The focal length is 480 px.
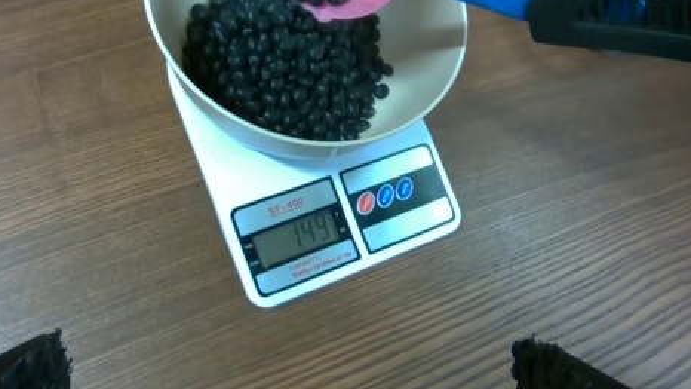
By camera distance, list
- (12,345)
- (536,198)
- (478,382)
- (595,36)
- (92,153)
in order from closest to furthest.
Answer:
1. (595,36)
2. (12,345)
3. (92,153)
4. (478,382)
5. (536,198)

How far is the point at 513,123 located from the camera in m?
0.384

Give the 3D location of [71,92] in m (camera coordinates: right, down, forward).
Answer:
(-0.177, -0.066, 0.295)

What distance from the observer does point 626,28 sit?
0.183m

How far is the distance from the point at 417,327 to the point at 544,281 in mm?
104

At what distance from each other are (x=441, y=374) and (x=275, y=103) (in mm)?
200

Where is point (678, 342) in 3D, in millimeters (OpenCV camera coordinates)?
(243, 108, 372)

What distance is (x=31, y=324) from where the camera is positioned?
25.4cm

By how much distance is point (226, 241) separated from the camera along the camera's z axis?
29.7 cm

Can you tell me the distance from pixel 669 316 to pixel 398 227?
226mm

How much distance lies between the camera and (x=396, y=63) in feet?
1.014

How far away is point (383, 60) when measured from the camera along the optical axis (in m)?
0.315

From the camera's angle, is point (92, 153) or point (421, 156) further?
point (421, 156)

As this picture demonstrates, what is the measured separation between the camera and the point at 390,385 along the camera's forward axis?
11.94 inches

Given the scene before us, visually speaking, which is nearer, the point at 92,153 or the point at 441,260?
the point at 92,153

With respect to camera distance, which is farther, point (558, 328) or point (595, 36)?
point (558, 328)

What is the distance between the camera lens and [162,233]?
0.944 feet

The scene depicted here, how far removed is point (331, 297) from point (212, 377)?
8.6cm

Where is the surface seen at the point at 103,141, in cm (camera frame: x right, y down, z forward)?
(-15.4, -3.3, 29.2)

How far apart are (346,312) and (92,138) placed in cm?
19.5

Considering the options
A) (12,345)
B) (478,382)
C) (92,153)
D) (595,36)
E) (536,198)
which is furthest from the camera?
(536,198)

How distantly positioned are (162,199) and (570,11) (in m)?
0.236

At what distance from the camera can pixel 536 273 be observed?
0.354 m
